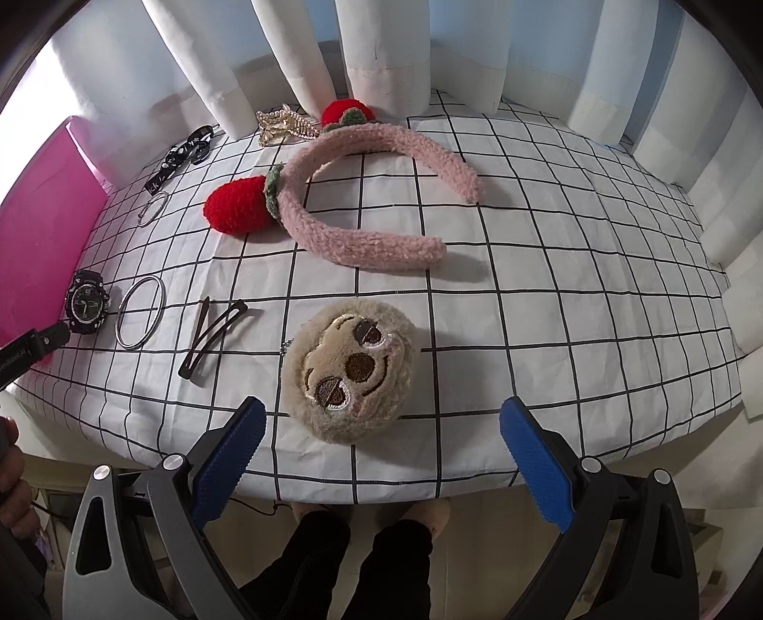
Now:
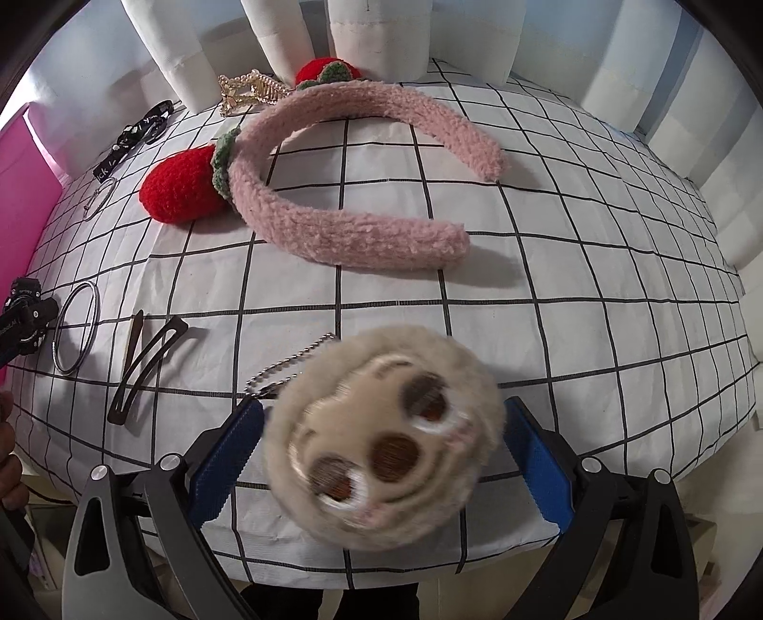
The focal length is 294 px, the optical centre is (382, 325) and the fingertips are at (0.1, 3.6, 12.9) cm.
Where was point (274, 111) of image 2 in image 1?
[307, 151]
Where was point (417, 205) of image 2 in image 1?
[414, 225]
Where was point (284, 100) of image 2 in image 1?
[314, 141]
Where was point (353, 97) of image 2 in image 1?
[367, 137]
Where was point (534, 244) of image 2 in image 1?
[501, 251]
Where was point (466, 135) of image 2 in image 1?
[452, 168]
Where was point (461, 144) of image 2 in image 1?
[449, 175]
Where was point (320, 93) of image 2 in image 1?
[341, 135]
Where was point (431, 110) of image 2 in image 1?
[426, 148]
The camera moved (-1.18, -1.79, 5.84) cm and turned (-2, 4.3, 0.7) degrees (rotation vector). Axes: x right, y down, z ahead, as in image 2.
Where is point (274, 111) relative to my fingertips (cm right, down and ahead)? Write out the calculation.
Match in image 1: (307, 151)
Lens distortion: too large to triangulate
Depth ≈ 13.6 cm
Right of the camera ≈ -6.6 cm
Down from the camera ≈ -13.2 cm
Offset = (right, down, depth) - fingertips = (-6.6, -13.2, 13.6) - (0.1, 3.6, 12.9) = (-6.7, -16.8, 0.7) cm
Between the fingers? no
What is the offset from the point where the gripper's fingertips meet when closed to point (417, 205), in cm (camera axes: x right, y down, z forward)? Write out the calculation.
Match in image 1: (414, 225)
Lens distortion: small
With the camera's turn undone = (414, 225) rotated by (2, -4.3, -0.7) degrees = (391, 214)
Shift in x = 391 - 417 = -26 px
Pixels from centre = 391 - 382 = 9 px
Depth = (focal length × move right - pixels from centre × move ahead) / shift = (294 × (-1.18) - 9 × 5.84) / (-26) = (-346.92 - 52.56) / (-26) = -399.48 / (-26) = 15.4 cm
Right of the camera ≈ 2.0 cm
Down from the camera ≈ -6.7 cm
Offset = (right, down, depth) - fingertips = (2.0, -6.7, 15.4) - (0.1, 3.6, 12.9) = (1.9, -10.3, 2.5) cm
Between the fingers? no
